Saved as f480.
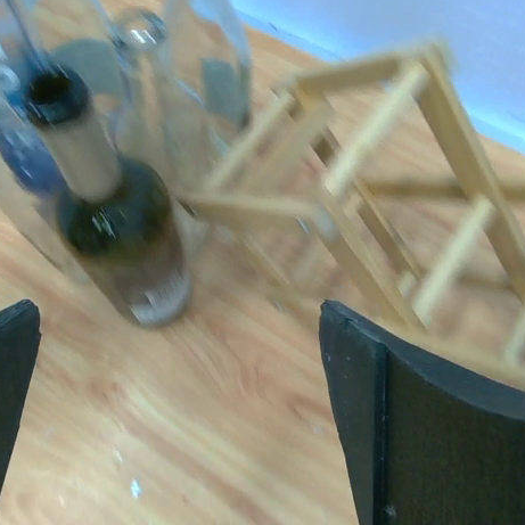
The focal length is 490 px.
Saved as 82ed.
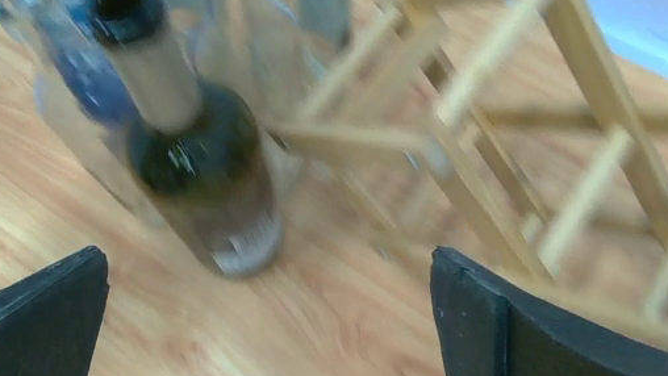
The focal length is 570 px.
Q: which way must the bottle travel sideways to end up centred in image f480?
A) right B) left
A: A
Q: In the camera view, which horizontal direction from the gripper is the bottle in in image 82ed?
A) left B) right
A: A
